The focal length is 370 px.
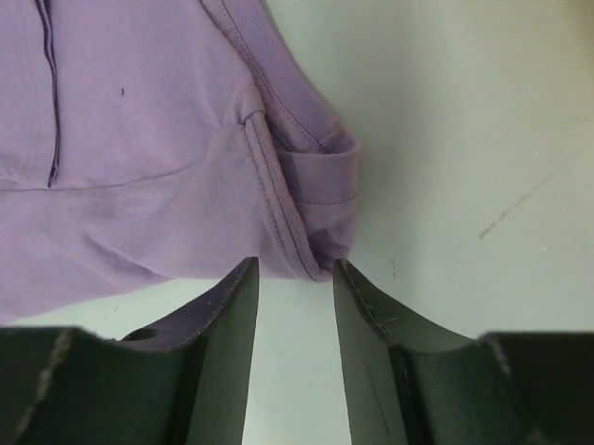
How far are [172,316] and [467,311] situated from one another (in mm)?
121

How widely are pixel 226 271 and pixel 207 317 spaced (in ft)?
0.332

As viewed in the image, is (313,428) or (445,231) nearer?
(445,231)

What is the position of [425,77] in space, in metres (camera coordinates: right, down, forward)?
(0.048, -0.054, 0.138)

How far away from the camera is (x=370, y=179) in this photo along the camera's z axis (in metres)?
0.155

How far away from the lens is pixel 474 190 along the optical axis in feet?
0.464

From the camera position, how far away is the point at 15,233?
0.244 m

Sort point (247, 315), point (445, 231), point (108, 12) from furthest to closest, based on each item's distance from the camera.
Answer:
1. point (108, 12)
2. point (445, 231)
3. point (247, 315)

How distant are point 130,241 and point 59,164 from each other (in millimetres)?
65

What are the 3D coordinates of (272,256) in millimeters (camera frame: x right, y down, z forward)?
(-11, 16, 175)

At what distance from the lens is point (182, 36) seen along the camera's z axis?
0.169m

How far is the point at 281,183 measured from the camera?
16.1 centimetres

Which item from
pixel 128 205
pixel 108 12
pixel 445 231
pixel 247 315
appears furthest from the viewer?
pixel 128 205

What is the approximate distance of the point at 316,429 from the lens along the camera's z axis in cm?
20.0

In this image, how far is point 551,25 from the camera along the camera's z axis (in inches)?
4.75

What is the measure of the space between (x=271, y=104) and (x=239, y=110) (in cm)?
1.5

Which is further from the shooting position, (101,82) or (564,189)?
(101,82)

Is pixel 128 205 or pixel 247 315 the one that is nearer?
pixel 247 315

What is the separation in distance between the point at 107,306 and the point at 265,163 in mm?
156

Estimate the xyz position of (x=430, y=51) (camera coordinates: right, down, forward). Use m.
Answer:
(0.049, -0.063, 0.135)

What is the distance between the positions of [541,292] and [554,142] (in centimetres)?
5.7

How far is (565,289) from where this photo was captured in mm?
138

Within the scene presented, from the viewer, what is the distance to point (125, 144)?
19.7 cm
